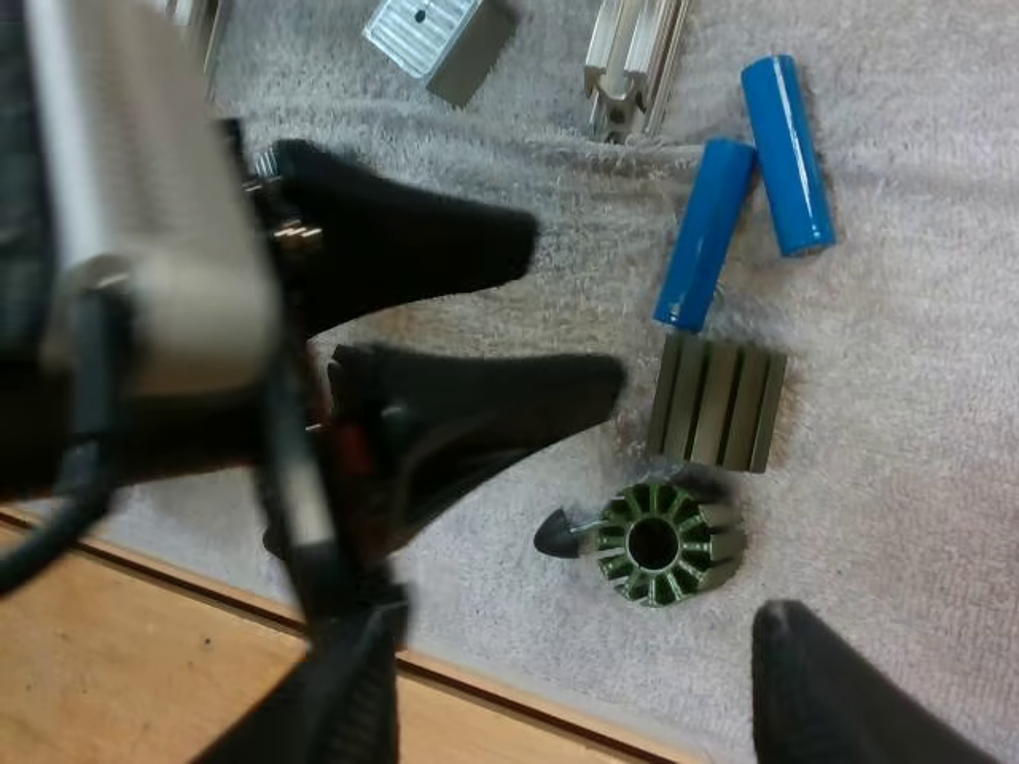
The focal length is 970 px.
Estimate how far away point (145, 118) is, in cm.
14.9
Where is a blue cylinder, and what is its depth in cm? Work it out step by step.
Location: (801, 214)
Opposite edges: (764, 59), (810, 251)
Size in pixels = sqrt((810 - 764)^2 + (251 - 59)^2) = 197 px
Actual size: about 6.6 cm
Depth = focal length * actual size / size in pixels = 970 * 6.6 / 197 = 32.5 cm
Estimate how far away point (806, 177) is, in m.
0.317
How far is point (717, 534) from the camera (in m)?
0.309
